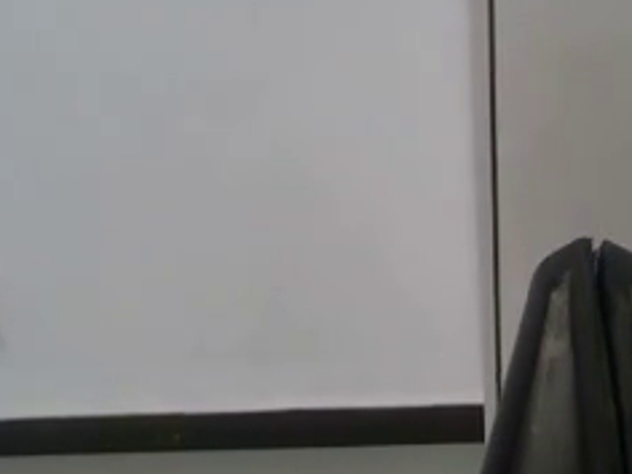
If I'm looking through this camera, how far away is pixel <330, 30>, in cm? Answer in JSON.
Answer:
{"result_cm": 73.1}
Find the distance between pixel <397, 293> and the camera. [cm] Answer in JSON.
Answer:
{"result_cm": 90.8}
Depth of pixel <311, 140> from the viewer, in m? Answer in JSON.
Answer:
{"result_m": 0.801}
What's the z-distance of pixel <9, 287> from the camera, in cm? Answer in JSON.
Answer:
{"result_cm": 96.9}
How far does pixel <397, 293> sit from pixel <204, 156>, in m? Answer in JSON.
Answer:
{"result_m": 0.232}
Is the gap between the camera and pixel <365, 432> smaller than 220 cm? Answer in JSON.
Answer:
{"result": true}
